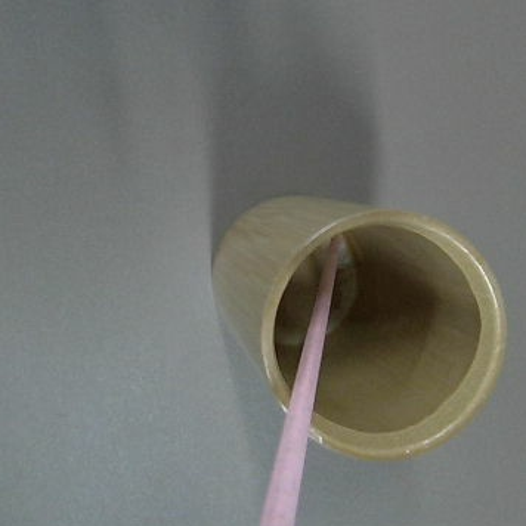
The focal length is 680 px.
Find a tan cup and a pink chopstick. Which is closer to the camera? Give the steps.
Tan cup: pixel (414, 346), depth ≈ 26.1 cm
Pink chopstick: pixel (277, 525), depth ≈ 16.2 cm
Depths: 16.2 < 26.1
Answer: pink chopstick
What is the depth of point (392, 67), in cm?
33.9
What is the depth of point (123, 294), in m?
0.33
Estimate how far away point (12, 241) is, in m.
0.32
